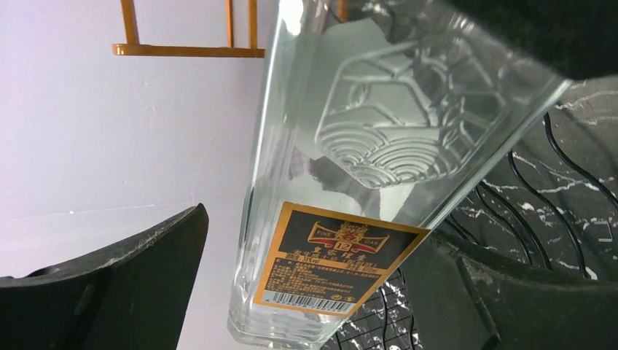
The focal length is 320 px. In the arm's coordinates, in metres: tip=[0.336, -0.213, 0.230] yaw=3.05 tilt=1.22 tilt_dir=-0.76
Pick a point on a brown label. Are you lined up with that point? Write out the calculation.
Brown label: pixel (337, 251)
Where the gripper would land if it went straight down: (557, 172)
Error right in the image ≈ 0.052 m (measured parallel to the ground, though from here the point appears left of the landing spot)
Error up in the image ≈ 0.008 m (measured parallel to the ground, though from here the point appears below the landing spot)
Image right, in the arm's axes = (cos(yaw), sin(yaw)) = (cos(3.05), sin(3.05)) = (-0.996, 0.091)
Image up, in the arm's axes = (-sin(yaw), cos(yaw)) = (-0.091, -0.996)
Move = error right × image right + error up × image up = 0.052 × (-0.996, 0.091) + 0.008 × (-0.091, -0.996) = (-0.053, -0.003) m
New position = tip + move = (0.336, -0.213) + (-0.053, -0.003) = (0.283, -0.216) m
Distance to move = √((-0.053)² + (-0.003)²) = 0.053 m
Lined up (within 0.02 m)? 0.053 ≥ 0.02, so no
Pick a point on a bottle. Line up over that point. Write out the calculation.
Bottle: pixel (404, 98)
Where the gripper would land if it went straight down: (557, 172)
Error right in the image ≈ 0.078 m (measured parallel to the ground, though from here the point appears left of the landing spot)
Error up in the image ≈ 0.054 m
Image right, in the arm's axes = (cos(yaw), sin(yaw)) = (cos(3.05), sin(3.05)) = (-0.996, 0.091)
Image up, in the arm's axes = (-sin(yaw), cos(yaw)) = (-0.091, -0.996)
Move = error right × image right + error up × image up = 0.078 × (-0.996, 0.091) + 0.054 × (-0.091, -0.996) = (-0.083, -0.047) m
New position = tip + move = (0.336, -0.213) + (-0.083, -0.047) = (0.253, -0.260) m
Distance to move = √((-0.083)² + (-0.047)²) = 0.095 m
Lined up already (within 0.02 m)? 0.095 ≥ 0.02, so no
